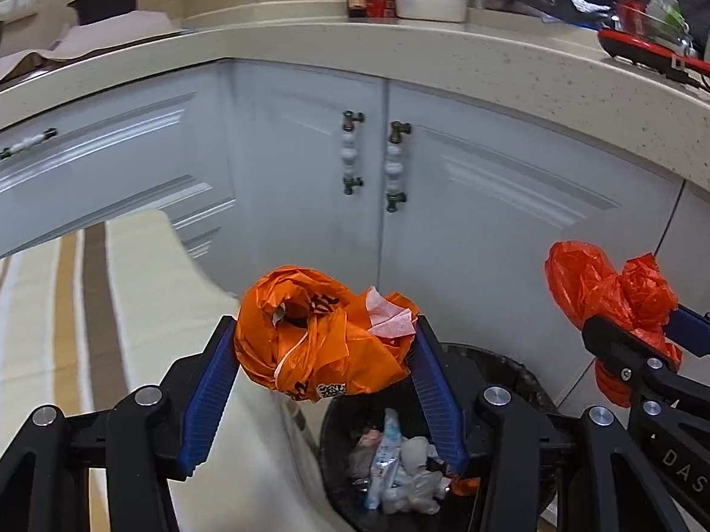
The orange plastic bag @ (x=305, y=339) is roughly 2.1 inches across.
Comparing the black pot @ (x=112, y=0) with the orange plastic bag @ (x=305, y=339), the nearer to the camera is the orange plastic bag.
